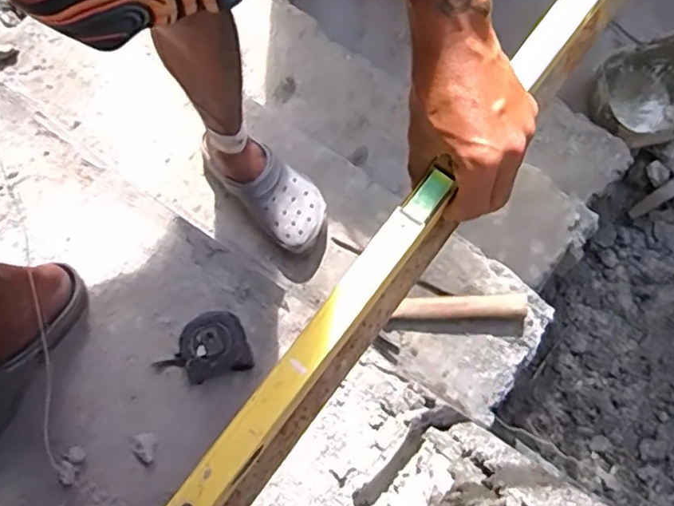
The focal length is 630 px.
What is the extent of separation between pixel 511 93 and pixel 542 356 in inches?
56.95

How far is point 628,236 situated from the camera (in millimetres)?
1776

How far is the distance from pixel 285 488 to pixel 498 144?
1.930 feet

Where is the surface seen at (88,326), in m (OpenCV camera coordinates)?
(-0.332, 0.099, 0.874)

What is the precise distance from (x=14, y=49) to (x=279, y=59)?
0.533 metres

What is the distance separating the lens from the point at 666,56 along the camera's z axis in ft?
5.497

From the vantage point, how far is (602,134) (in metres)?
1.616

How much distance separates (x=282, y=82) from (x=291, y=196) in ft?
1.527

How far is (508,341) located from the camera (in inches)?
42.34

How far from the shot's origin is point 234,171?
1.064 metres

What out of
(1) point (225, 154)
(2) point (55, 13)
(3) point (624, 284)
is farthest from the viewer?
(3) point (624, 284)

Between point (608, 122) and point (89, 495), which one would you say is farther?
point (608, 122)

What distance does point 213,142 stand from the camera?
1.023 metres

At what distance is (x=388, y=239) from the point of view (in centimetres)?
43.9

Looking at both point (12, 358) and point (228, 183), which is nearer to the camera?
point (12, 358)

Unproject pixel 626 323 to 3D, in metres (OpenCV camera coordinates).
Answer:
(0.826, 0.201, 1.724)

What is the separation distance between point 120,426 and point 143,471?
0.065 metres

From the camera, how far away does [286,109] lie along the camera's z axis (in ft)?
4.706

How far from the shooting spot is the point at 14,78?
3.899 ft

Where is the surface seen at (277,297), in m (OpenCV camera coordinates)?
(-0.079, 0.061, 0.875)

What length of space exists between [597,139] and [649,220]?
360mm

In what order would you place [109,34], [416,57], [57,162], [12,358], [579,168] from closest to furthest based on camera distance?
[416,57], [109,34], [12,358], [57,162], [579,168]

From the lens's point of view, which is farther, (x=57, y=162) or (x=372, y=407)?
(x=57, y=162)
